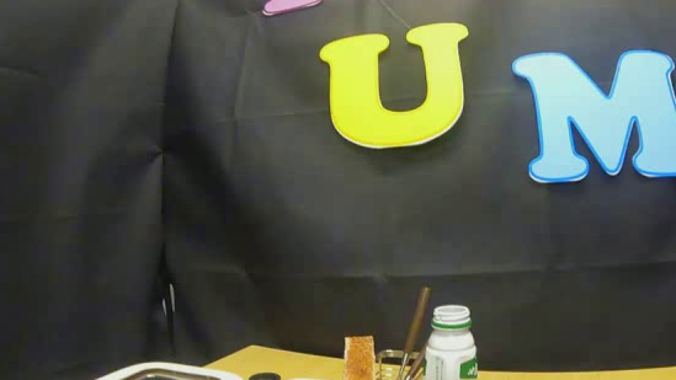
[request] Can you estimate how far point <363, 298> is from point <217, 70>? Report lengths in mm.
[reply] about 726 mm
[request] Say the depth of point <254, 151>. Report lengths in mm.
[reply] about 874 mm
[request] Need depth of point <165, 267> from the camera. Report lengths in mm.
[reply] about 934 mm
